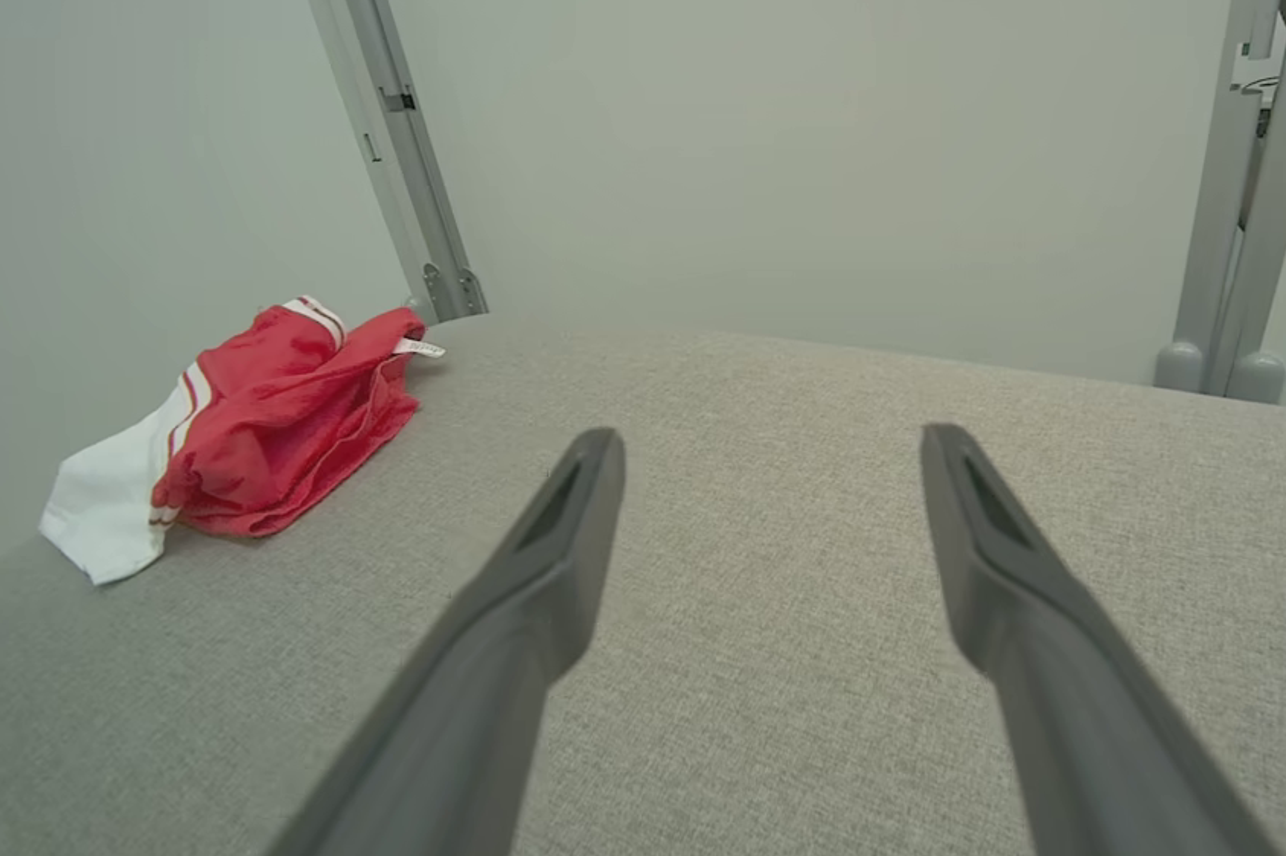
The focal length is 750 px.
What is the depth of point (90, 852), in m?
0.251
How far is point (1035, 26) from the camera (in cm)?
64.8
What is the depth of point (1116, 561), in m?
0.291
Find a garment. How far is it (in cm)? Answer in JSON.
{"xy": [287, 404], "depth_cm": 41.0}
